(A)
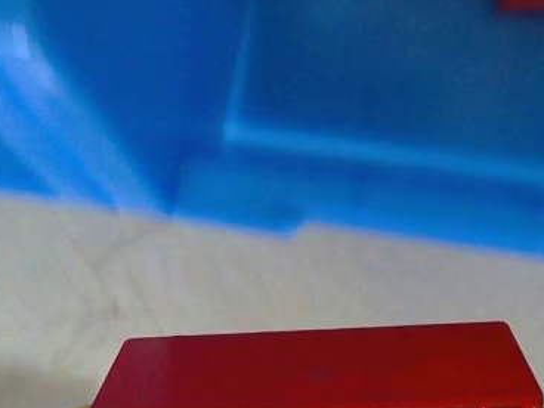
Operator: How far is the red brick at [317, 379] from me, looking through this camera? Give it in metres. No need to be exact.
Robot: 0.08
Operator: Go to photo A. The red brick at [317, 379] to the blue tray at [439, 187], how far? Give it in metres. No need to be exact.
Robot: 0.07
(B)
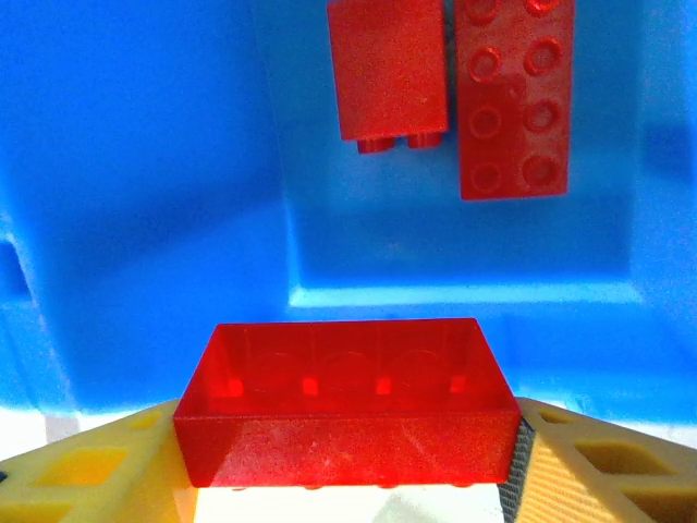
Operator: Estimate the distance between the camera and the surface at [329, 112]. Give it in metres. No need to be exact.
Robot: 0.16
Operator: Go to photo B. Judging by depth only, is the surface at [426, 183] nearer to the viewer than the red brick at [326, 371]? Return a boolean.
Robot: False
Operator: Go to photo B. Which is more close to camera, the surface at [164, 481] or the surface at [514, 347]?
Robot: surface at [164, 481]
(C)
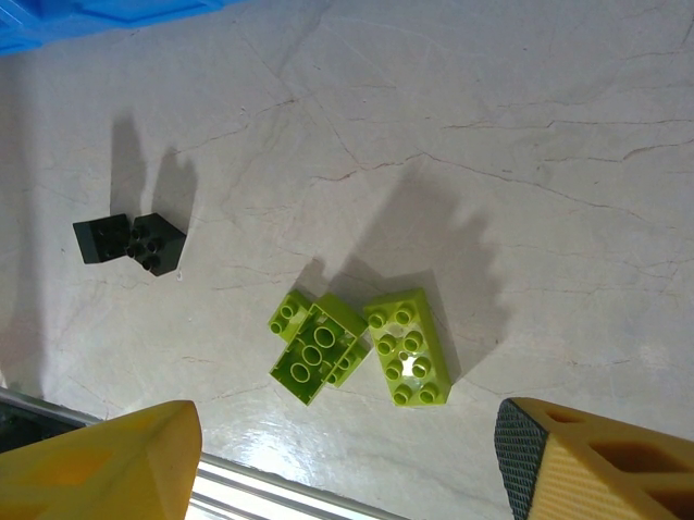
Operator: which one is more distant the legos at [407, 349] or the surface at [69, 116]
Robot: surface at [69, 116]
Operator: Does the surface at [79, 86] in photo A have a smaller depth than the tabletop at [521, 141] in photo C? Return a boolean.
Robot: True
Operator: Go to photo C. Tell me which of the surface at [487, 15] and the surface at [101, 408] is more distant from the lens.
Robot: surface at [101, 408]
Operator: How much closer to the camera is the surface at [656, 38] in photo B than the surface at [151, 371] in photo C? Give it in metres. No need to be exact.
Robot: 0.24
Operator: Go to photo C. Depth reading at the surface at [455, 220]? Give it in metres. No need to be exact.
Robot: 0.23
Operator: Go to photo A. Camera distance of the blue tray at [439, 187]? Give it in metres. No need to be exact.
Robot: 0.14
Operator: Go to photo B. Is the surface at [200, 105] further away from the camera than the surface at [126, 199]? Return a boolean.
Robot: True
